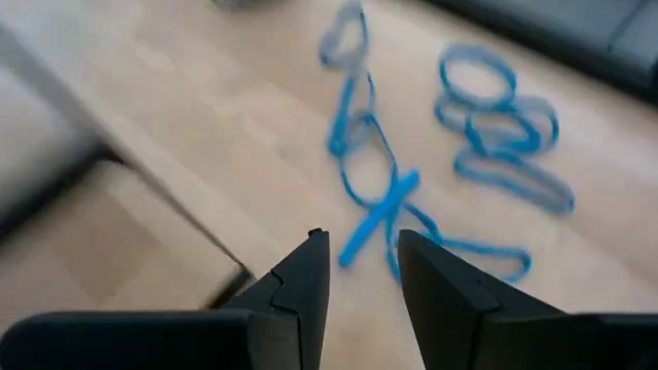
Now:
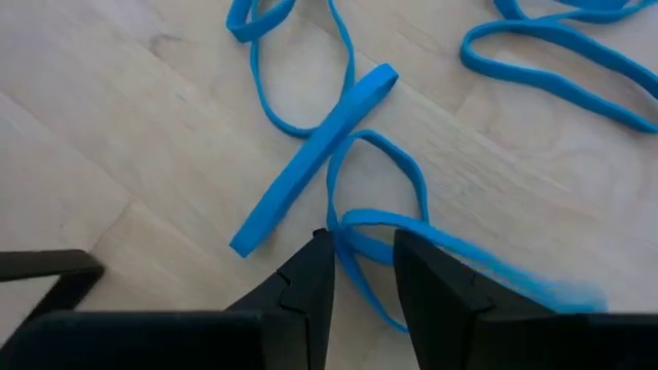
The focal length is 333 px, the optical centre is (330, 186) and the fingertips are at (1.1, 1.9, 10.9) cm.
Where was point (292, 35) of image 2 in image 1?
[361, 152]
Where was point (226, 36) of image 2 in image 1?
[322, 151]
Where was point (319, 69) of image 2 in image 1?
[377, 171]
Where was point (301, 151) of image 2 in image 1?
[372, 214]
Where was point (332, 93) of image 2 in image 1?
[385, 184]
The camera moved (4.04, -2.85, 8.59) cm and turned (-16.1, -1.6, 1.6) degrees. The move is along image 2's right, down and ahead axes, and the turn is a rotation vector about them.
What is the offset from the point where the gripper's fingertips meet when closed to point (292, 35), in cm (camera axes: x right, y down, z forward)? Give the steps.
Match in image 1: (361, 152)
Lens distortion: small
With the camera's turn undone = (361, 152) rotated by (16.1, 1.6, -1.6) degrees = (371, 51)
Shift in x = 371 - 292 = 79 px
Pixels from centre = 371 - 330 = 41 px
Depth = (focal length × move right - pixels from centre × move ahead) / shift = (333 × 4.04 - 41 × 8.59) / 79 = (1345.32 - 352.19) / 79 = 993.13 / 79 = 12.6 cm
Right of the camera = (x - centre x) × depth / focal length = (292 - 330) × 12.6 / 333 = -1.4 cm
Down from the camera = (y - centre y) × depth / focal length = (35 - 186) × 12.6 / 333 = -5.7 cm
From the fingertips = (right, down, depth) - fingertips = (-1.4, -5.7, 12.6) - (1.1, 1.9, 10.9) = (-2.5, -7.6, 1.7) cm
Between the fingers? no
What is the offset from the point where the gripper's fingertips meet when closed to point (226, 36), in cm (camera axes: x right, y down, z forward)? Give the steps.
Match in image 1: (322, 151)
Lens distortion: small
With the camera's turn undone = (322, 151) rotated by (16.1, 1.6, -1.6) degrees = (329, 51)
Shift in x = 329 - 226 = 103 px
Pixels from centre = 329 - 330 = -1 px
Depth = (focal length × move right - pixels from centre × move ahead) / shift = (333 × 4.04 - (-1) × 8.59) / 103 = (1345.32 - (-8.59)) / 103 = 1353.91 / 103 = 13.1 cm
Right of the camera = (x - centre x) × depth / focal length = (226 - 330) × 13.1 / 333 = -4.1 cm
Down from the camera = (y - centre y) × depth / focal length = (36 - 186) × 13.1 / 333 = -5.9 cm
From the fingertips = (right, down, depth) - fingertips = (-4.1, -5.9, 13.1) - (1.1, 1.9, 10.9) = (-5.2, -7.8, 2.2) cm
Between the fingers? no
